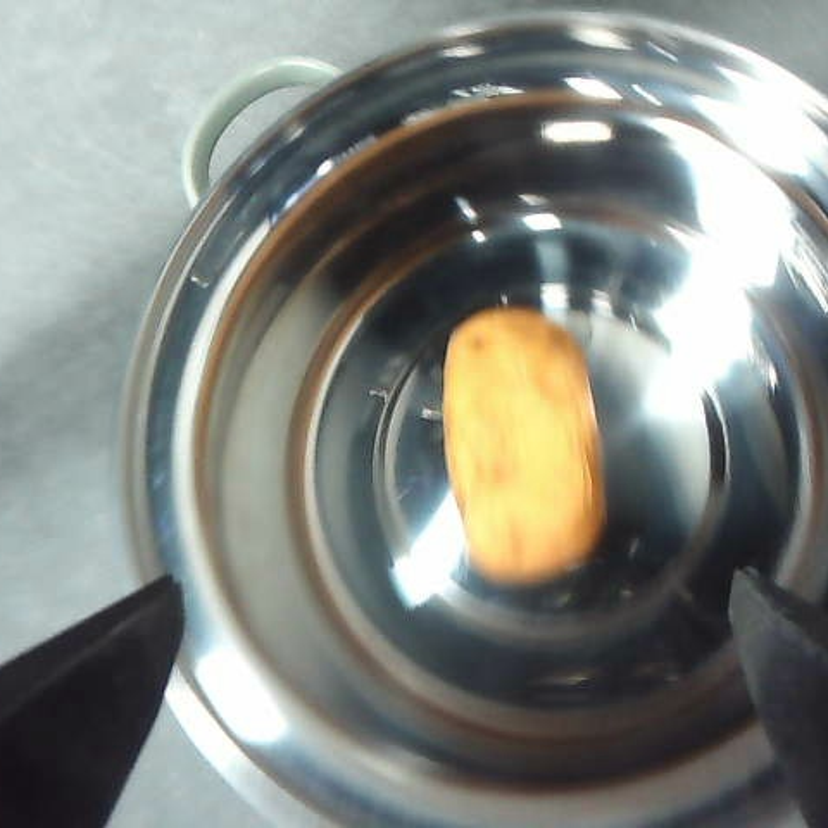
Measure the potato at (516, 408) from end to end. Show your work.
Real size ≈ 9.2 cm
Edges: (501, 309), (542, 580)
Size in the image = √((542 − 501)² + (580 − 309)²) = 274 px
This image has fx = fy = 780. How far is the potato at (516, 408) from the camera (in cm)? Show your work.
Depth = focal length × real size / size in the image = 780 × 9.2 / 274 = 26.2 cm
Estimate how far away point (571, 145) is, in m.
0.244
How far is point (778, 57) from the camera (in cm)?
35.4
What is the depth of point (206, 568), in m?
0.230
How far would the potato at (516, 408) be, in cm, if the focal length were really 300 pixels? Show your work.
Depth = focal length × real size / size in the image = 300 × 9.2 / 274 = 10.1 cm
